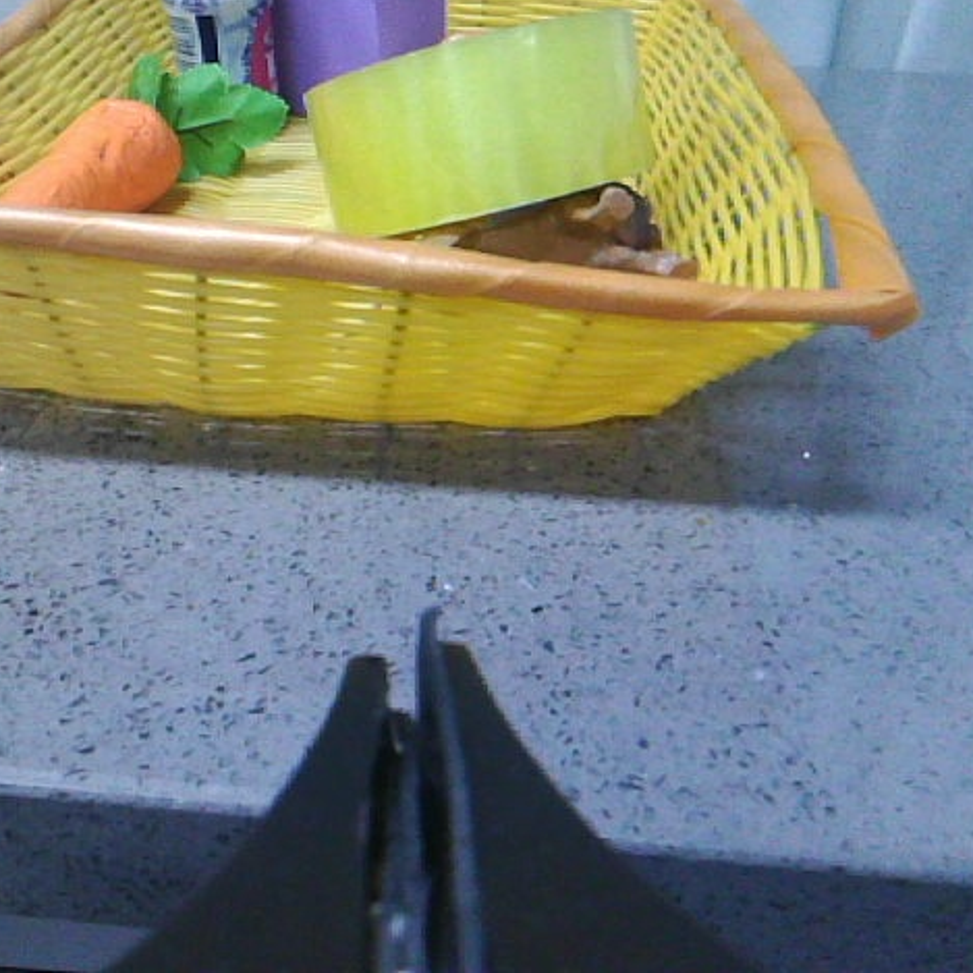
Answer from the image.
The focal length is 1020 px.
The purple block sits 40 centimeters from the gripper's fingertips.
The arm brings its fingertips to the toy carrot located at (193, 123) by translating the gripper 9 centimeters left, 5 centimeters up and 34 centimeters forward.
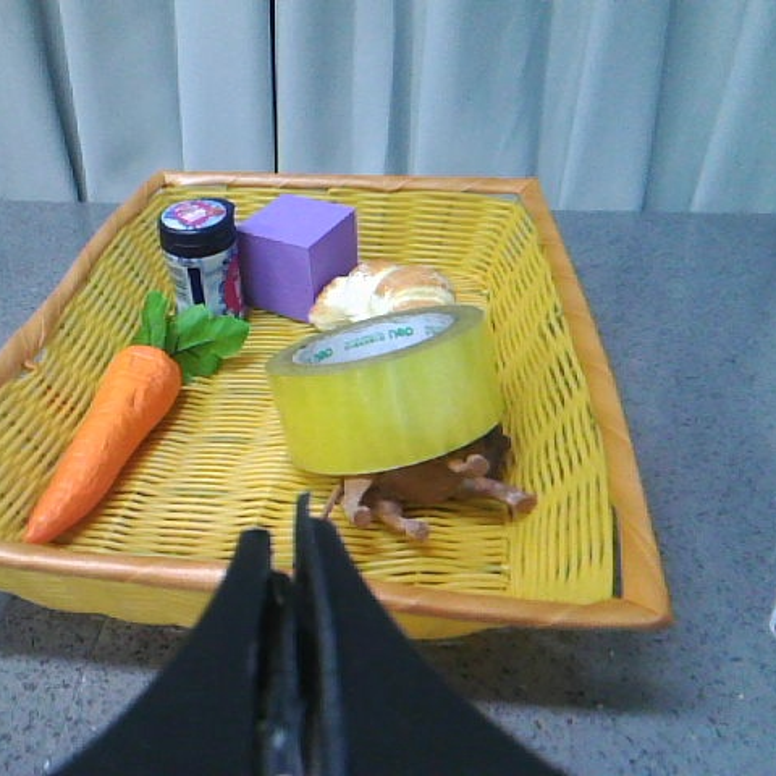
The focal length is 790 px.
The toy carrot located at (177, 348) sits 36 centimeters from the gripper's fingertips.
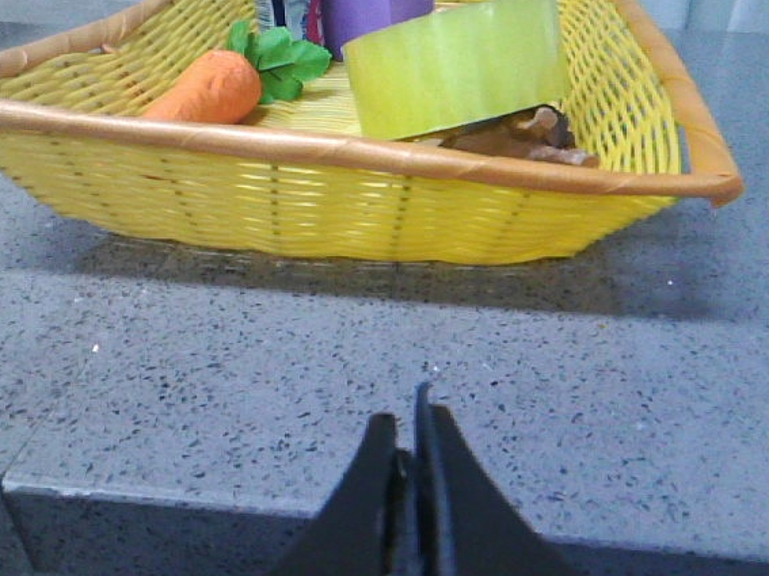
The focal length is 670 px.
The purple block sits 40 centimeters from the gripper's fingertips.
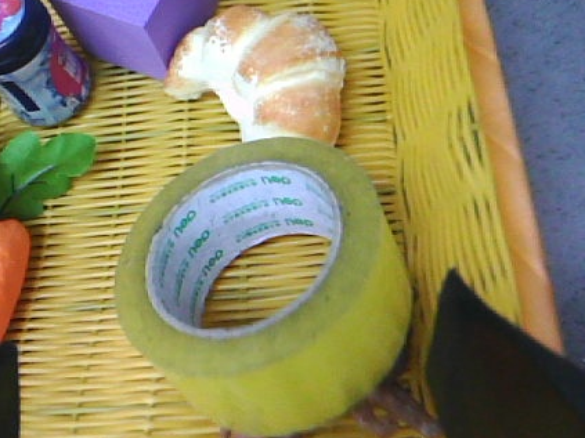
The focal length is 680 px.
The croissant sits 22 centimeters from the gripper's fingertips.
